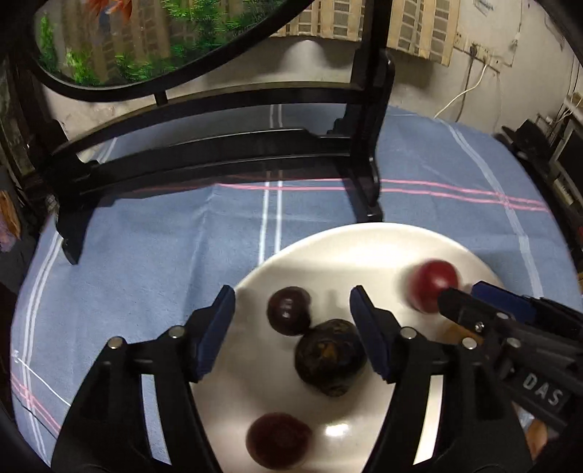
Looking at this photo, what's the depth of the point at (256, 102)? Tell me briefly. Looking through the camera, the point at (256, 102) is about 14.9cm away.
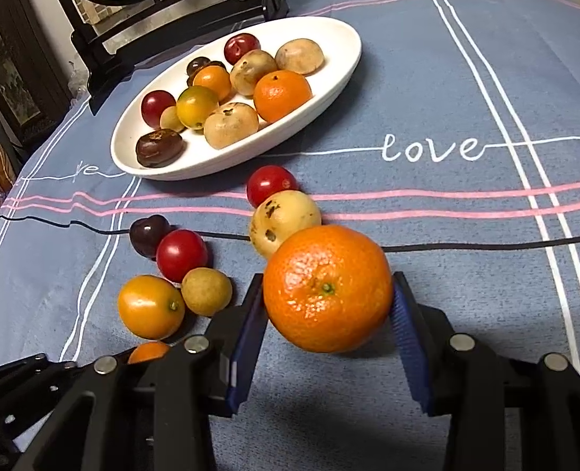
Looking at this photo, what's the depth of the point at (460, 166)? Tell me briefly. Looking through the camera, the point at (460, 166) is about 16.7cm away.
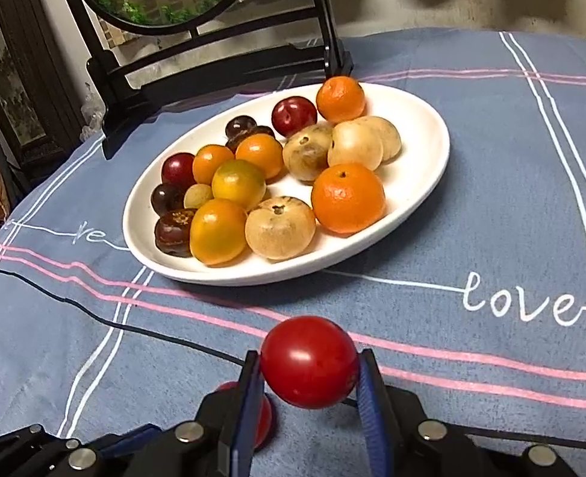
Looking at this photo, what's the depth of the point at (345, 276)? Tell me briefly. Looking through the camera, the point at (345, 276) is about 20.8cm away.
